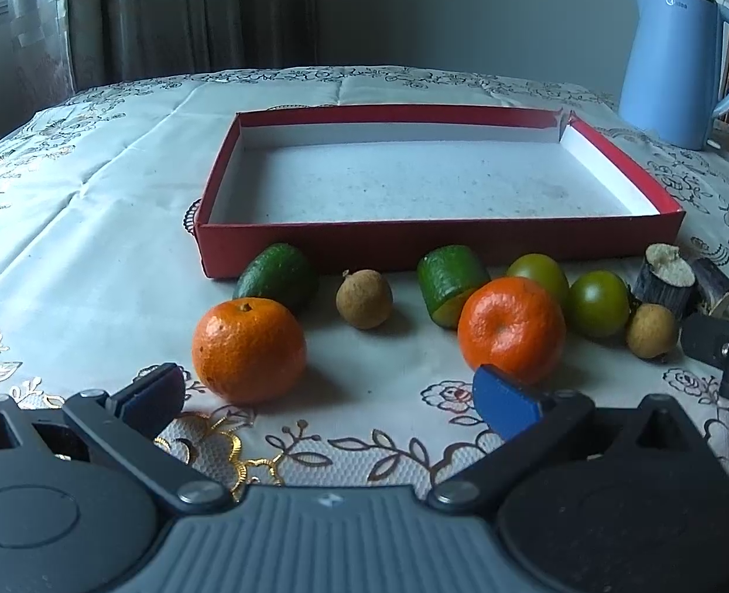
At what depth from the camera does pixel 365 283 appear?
0.626 ft

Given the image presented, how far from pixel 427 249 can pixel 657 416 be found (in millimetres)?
151

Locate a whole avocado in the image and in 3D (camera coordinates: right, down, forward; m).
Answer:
[279, 276], at (-0.037, -0.009, 0.189)

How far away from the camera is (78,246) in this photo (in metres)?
0.240

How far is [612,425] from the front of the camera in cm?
8.6

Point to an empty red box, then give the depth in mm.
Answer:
(435, 239), 215 mm

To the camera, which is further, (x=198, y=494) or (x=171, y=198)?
(x=171, y=198)

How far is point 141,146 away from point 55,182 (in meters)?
0.093

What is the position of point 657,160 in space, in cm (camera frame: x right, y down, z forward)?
(34.1, -14.6, 40.1)

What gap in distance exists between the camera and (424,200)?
28.9 cm

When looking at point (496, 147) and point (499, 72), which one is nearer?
point (496, 147)

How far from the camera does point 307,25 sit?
3.849 ft

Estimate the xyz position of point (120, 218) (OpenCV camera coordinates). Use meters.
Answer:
(-0.167, -0.051, 0.265)

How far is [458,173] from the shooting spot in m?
0.321

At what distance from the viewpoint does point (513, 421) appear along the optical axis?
0.112m

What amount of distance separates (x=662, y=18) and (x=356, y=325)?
586 millimetres

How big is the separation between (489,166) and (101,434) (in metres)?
0.331

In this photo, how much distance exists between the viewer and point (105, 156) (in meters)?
0.351

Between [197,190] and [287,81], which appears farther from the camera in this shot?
[287,81]

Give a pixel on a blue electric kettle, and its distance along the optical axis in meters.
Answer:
[675, 65], 0.408 meters
